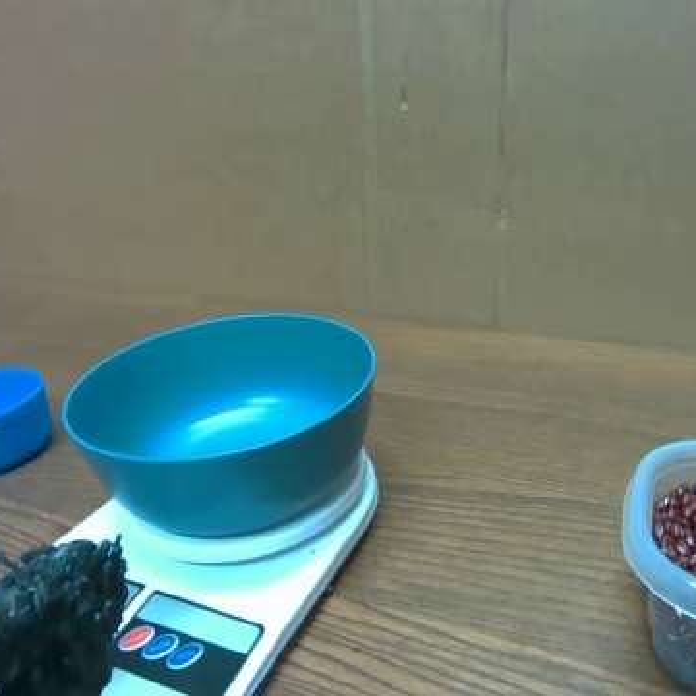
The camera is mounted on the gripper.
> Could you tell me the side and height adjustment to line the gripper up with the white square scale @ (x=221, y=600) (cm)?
10.5 cm to the left, then 17.0 cm down.
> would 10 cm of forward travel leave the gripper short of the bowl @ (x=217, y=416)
Yes.
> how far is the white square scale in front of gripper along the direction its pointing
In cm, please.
15.4 cm.
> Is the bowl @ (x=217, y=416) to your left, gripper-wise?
Yes.
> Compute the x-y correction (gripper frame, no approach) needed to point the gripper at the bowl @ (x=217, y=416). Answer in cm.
14.7 cm to the left, then 14.7 cm down.
